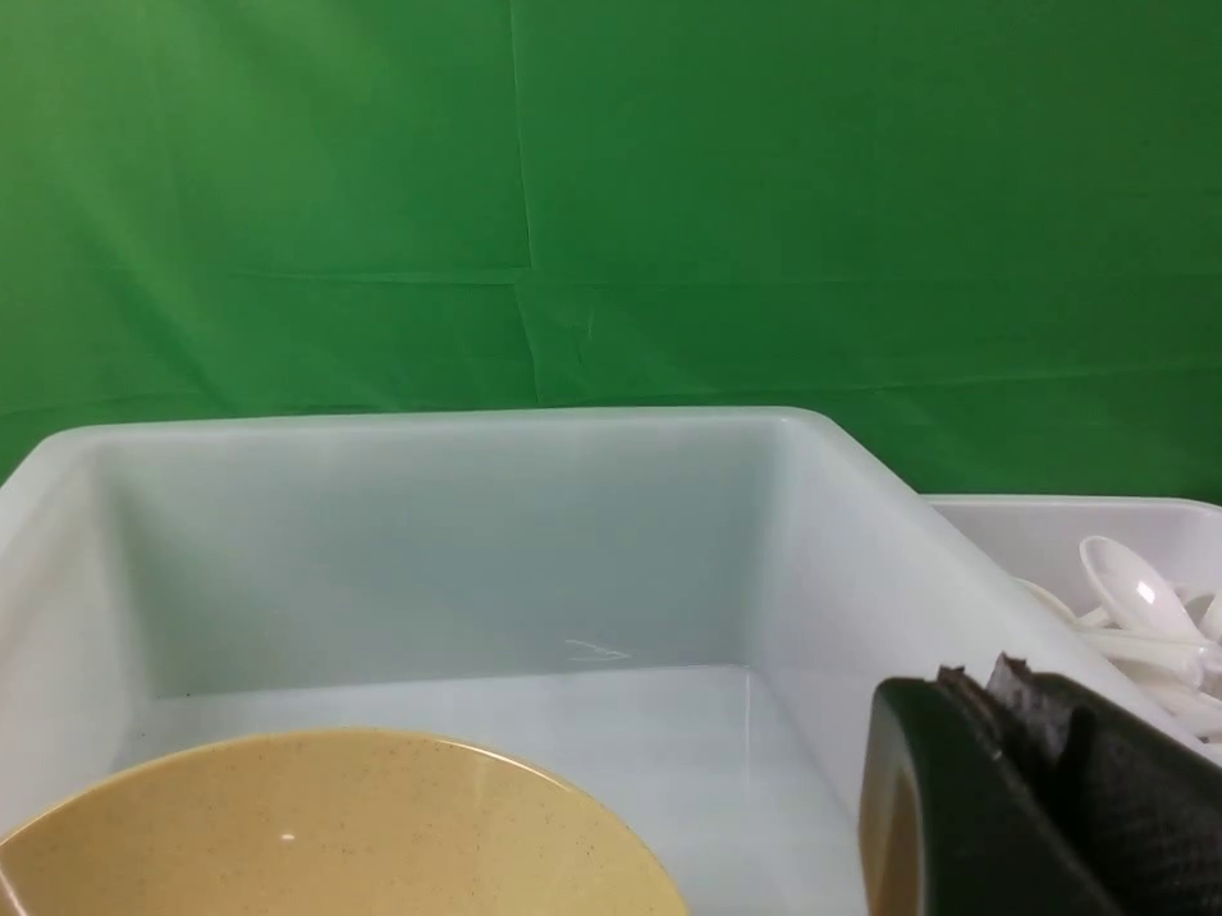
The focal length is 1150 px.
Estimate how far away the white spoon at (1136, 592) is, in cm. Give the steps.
Physical size ≈ 3.3 cm
Edges: (1108, 612), (1161, 577)
Size in the image = sqrt((1161 - 1108)^2 + (612 - 577)^2) = 64 px
Distance = focal length * physical size / size in the image = 1150 * 3.3 / 64 = 59.3 cm
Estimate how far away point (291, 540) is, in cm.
59.6
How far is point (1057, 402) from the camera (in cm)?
64.5
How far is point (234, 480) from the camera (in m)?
0.583
